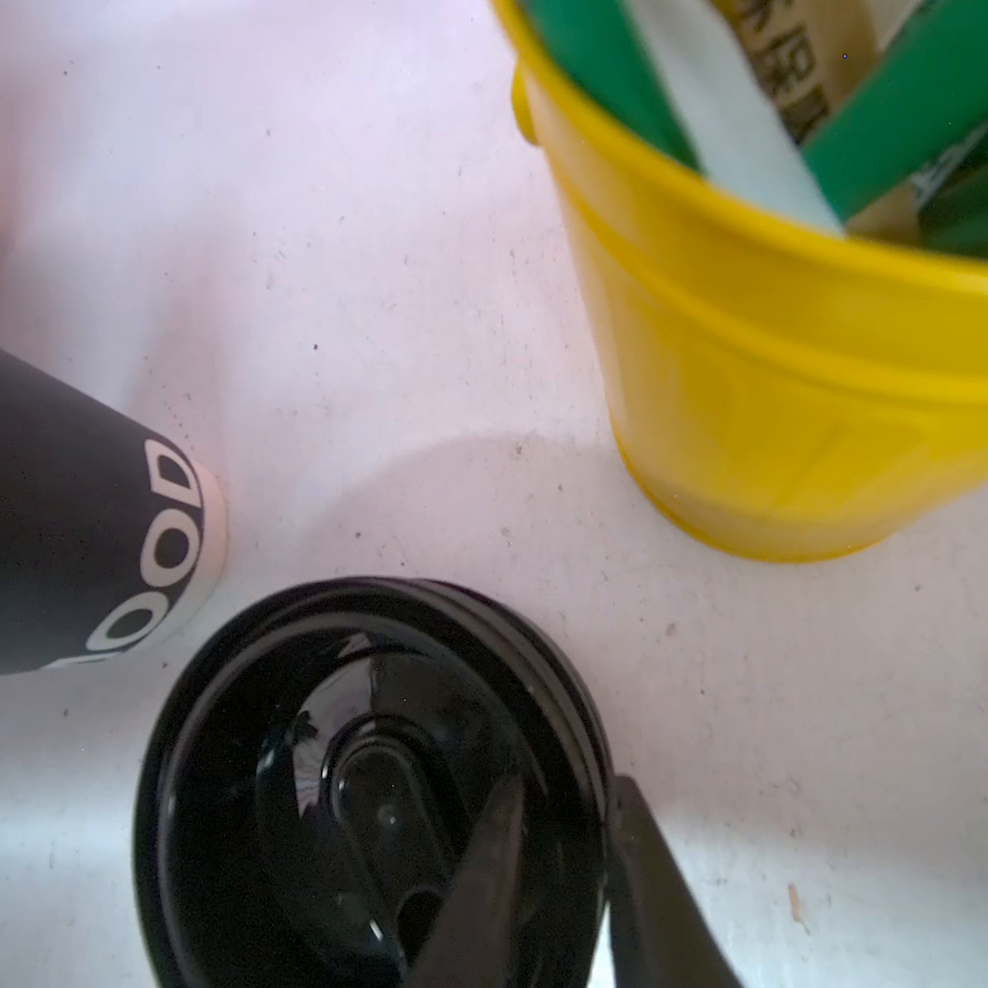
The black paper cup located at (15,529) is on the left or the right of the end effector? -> left
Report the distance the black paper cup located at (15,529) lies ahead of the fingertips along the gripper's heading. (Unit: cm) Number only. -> 3.9
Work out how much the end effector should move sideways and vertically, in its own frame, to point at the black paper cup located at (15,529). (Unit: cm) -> left by 11.9, up by 2.8
